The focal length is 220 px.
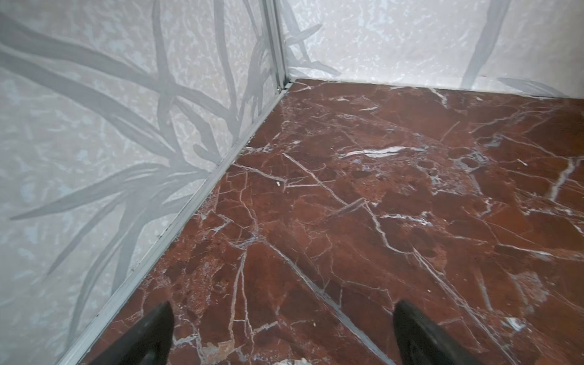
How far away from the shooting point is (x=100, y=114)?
0.859 feet

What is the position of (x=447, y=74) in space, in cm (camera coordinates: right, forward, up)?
(29.6, 44.3, 19.3)

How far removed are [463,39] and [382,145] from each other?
9.35 inches

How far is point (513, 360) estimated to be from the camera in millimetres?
185

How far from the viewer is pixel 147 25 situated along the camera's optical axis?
0.947 ft

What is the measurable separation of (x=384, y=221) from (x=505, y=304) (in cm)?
12.3

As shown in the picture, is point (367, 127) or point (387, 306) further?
point (367, 127)

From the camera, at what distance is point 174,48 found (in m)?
0.327

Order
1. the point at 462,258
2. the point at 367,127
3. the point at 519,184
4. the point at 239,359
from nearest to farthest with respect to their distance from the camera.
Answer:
the point at 239,359 → the point at 462,258 → the point at 519,184 → the point at 367,127

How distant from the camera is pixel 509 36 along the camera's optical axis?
0.376 meters

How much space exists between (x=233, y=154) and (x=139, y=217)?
17.4cm

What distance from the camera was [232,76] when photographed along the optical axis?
0.443 m

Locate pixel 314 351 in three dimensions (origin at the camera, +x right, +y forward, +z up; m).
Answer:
(0.021, 0.204, -0.147)

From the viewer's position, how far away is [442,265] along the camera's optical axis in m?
0.237

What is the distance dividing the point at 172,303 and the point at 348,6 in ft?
1.759

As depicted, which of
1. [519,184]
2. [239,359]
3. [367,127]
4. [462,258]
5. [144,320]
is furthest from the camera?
[367,127]

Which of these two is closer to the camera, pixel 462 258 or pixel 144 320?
pixel 144 320

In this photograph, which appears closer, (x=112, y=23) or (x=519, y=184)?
(x=112, y=23)

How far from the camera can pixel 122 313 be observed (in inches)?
9.77

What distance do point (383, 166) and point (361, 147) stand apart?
49 millimetres

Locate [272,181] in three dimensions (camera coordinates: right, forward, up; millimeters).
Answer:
(-30, 344, 1)

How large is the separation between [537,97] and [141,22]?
0.596m

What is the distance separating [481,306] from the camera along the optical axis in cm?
21.1
